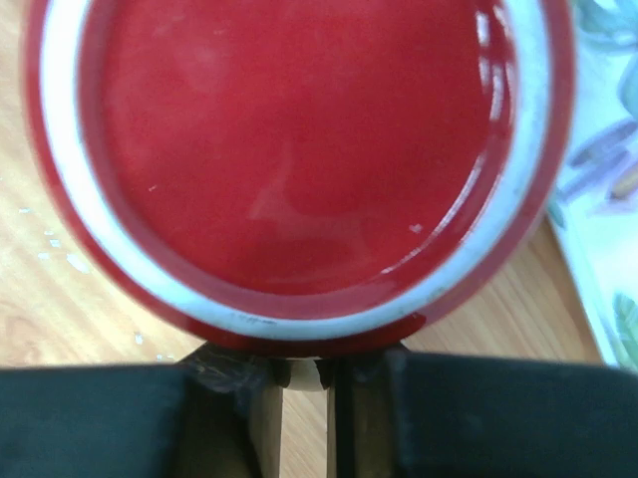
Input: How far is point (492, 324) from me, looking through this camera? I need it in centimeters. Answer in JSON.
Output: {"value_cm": 16.0}
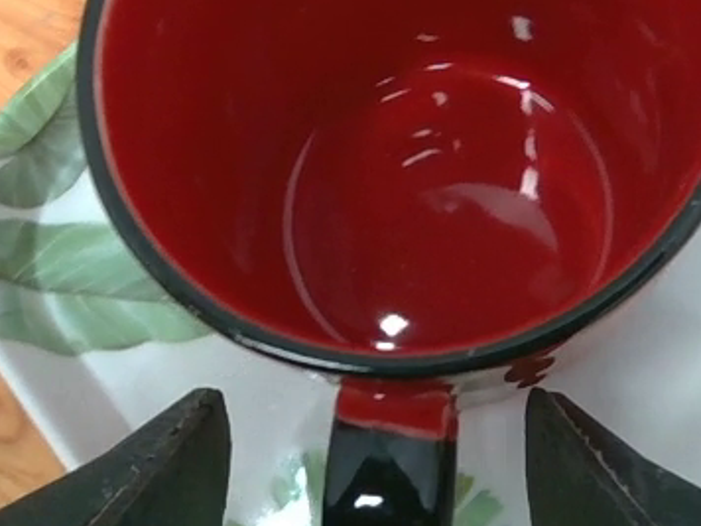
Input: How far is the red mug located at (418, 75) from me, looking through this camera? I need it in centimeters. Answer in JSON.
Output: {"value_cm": 17.1}
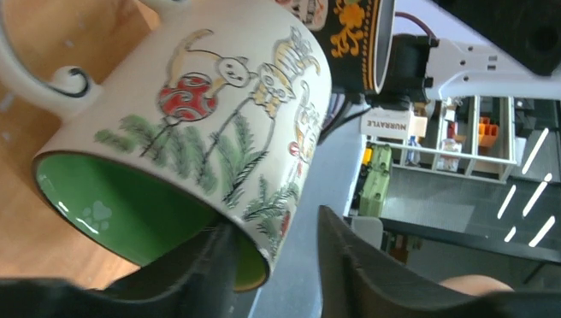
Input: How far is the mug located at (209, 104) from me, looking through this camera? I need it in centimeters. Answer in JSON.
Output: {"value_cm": 13.0}
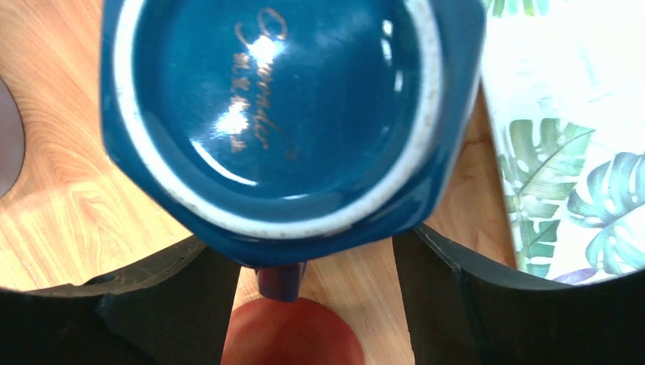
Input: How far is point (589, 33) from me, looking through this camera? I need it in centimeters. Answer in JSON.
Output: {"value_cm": 13.2}
